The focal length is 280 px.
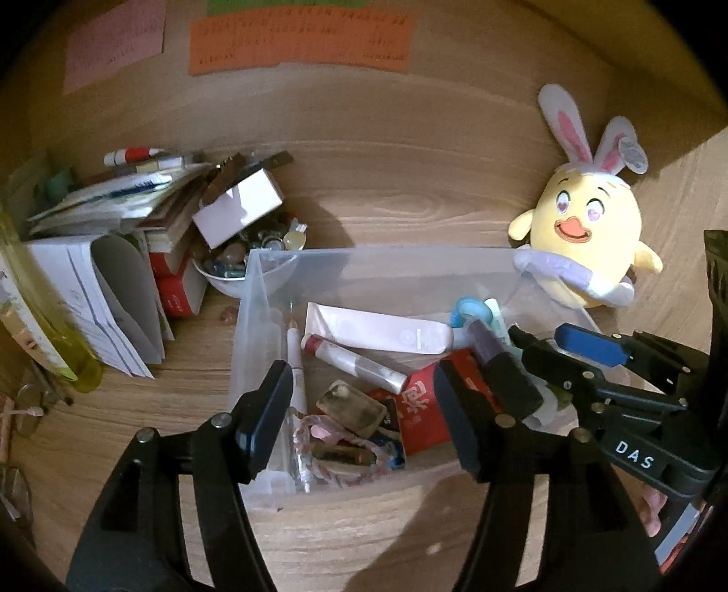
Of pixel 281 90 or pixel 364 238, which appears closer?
pixel 281 90

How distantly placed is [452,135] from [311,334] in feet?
0.81

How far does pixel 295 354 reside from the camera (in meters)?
0.20

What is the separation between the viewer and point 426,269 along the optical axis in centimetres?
22.5

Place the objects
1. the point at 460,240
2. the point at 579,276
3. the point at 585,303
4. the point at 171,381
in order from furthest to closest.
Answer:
the point at 460,240
the point at 585,303
the point at 579,276
the point at 171,381

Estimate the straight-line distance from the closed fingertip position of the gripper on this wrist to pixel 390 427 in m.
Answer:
0.06

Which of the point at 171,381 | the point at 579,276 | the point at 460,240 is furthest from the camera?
the point at 460,240

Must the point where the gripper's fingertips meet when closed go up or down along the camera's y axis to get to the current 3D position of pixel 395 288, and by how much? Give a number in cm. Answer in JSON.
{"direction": "up", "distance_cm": 4.0}

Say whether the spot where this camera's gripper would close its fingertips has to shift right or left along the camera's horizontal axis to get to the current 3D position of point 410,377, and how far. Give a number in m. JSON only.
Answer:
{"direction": "right", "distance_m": 0.034}

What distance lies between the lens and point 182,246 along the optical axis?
197 millimetres

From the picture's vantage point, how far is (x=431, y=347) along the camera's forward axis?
217mm

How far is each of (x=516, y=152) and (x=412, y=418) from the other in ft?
1.05

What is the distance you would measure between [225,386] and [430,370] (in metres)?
0.15

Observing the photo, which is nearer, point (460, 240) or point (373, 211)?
point (373, 211)

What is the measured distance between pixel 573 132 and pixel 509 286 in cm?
21.8

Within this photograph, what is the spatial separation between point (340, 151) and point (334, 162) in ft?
0.04

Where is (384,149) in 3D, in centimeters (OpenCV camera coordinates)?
(2.1, -14.9, 25.8)

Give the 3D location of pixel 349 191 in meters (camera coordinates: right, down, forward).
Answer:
(-0.016, -0.109, 0.284)

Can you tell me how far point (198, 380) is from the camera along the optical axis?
0.616 feet

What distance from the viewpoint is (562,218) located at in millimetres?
251

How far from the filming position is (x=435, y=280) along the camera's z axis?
237 mm

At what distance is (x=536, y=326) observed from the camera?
0.784ft

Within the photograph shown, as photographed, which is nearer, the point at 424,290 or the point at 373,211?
the point at 424,290

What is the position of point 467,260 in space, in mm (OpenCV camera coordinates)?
(89, -29, 229)

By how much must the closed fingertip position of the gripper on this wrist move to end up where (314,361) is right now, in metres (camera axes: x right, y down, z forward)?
(-0.037, 0.016, 0.075)

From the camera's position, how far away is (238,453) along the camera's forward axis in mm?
67

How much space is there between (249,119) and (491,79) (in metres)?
0.25
